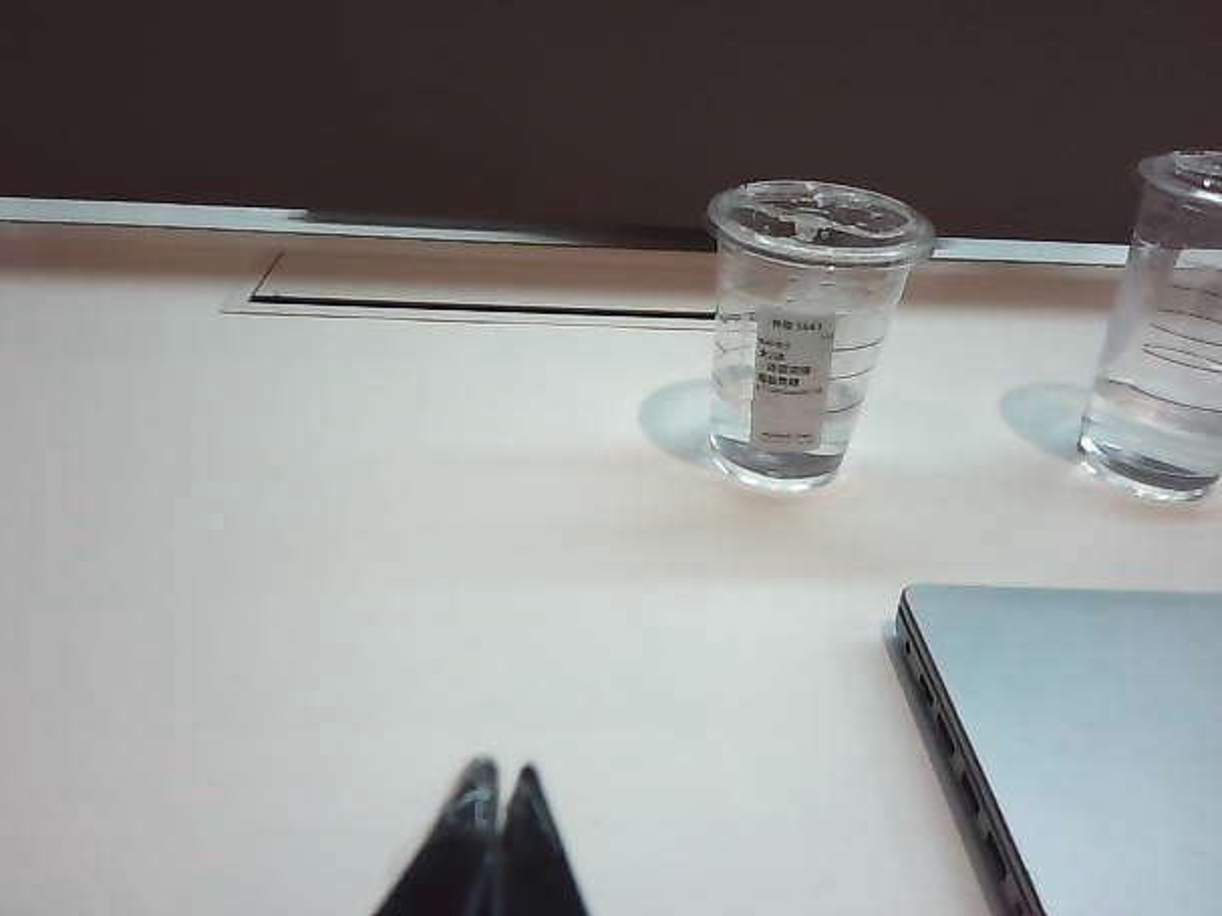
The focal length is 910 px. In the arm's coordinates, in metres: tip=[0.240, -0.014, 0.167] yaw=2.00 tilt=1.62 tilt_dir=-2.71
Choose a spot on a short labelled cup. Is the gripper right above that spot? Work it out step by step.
Short labelled cup: pixel (814, 335)
Going straight down, the gripper lands: below the image
Offset right in the image ≈ 0.102 m
Offset up in the image ≈ 0.304 m
Image right, in the arm's axes = (cos(yaw), sin(yaw)) = (cos(2.00), sin(2.00)) = (-0.416, 0.909)
Image up, in the arm's axes = (-sin(yaw), cos(yaw)) = (-0.909, -0.416)
Move = offset right · image right + offset up · image up = 0.102 · (-0.416, 0.909) + 0.304 · (-0.909, -0.416) = (-0.319, -0.034) m
New position = tip + move = (0.240, -0.014) + (-0.319, -0.034) = (-0.079, -0.048) m
Length of the move = √((-0.319)² + (-0.034)²) = 0.321 m
Lined up (within 0.02 m)? 0.321 ≥ 0.02, so no
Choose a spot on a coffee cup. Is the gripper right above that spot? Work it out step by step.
Coffee cup: pixel (1162, 321)
Going straight down, the gripper lands: below the image
Offset right in the image ≈ 0.266 m
Offset up in the image ≈ 0.333 m
Image right, in the arm's axes = (cos(yaw), sin(yaw)) = (cos(2.00), sin(2.00)) = (-0.416, 0.909)
Image up, in the arm's axes = (-sin(yaw), cos(yaw)) = (-0.909, -0.416)
Move = offset right · image right + offset up · image up = 0.266 · (-0.416, 0.909) + 0.333 · (-0.909, -0.416) = (-0.413, 0.103) m
New position = tip + move = (0.240, -0.014) + (-0.413, 0.103) = (-0.173, 0.089) m
Length of the move = √((-0.413)² + 0.103²) = 0.426 m
Lined up (within 0.02 m)? 0.426 ≥ 0.02, so no
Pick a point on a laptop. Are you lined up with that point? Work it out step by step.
Laptop: pixel (1092, 723)
Going straight down, the gripper lands: below the image
Offset right in the image ≈ 0.169 m
Offset up in the image ≈ 0.153 m
Image right, in the arm's axes = (cos(yaw), sin(yaw)) = (cos(2.00), sin(2.00)) = (-0.416, 0.909)
Image up, in the arm's axes = (-sin(yaw), cos(yaw)) = (-0.909, -0.416)
Move = offset right · image right + offset up · image up = 0.169 · (-0.416, 0.909) + 0.153 · (-0.909, -0.416) = (-0.209, 0.090) m
New position = tip + move = (0.240, -0.014) + (-0.209, 0.090) = (0.031, 0.076) m
Length of the move = √((-0.209)² + 0.090²) = 0.228 m
Lined up (within 0.02 m)? 0.228 ≥ 0.02, so no
